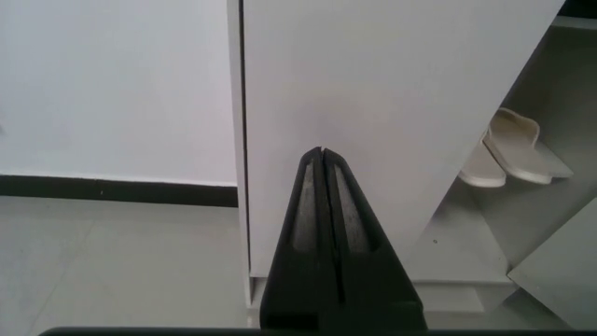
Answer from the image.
**Question:** How far from the camera would you say the white slippers located at (512,156) is (centimetres)? Use a full sentence.
**Answer:** The white slippers located at (512,156) have a depth from the camera of 42.4 cm.

**Question:** I want to know how far the white slippers located at (512,156) is from the surface at (298,115). Use centimetres. Use a full sentence.
**Answer:** The distance separating the white slippers located at (512,156) and the surface at (298,115) is roughly 34.2 cm.

**Question:** Can you tell if the surface at (348,139) is more than 22 cm away from the camera? Write 1 for yes and 0 for no.
**Answer:** 1

**Question:** Range to the surface at (25,78) (centimetres)? Use a full sentence.
**Answer:** Along the camera's viewing axis, the surface at (25,78) is 53.2 cm out.

**Question:** Which is the far one, the surface at (298,115) or the surface at (22,24)? Use a full sentence.
**Answer:** Between the surface at (298,115) and the surface at (22,24), the more distant from the lens is the surface at (22,24).

**Question:** Given the surface at (281,72) and the surface at (433,203), return the one closer to the camera. Use a full sentence.
**Answer:** Comparing how far the surface at (281,72) and the surface at (433,203) are from the camera, the nearer is the surface at (281,72).

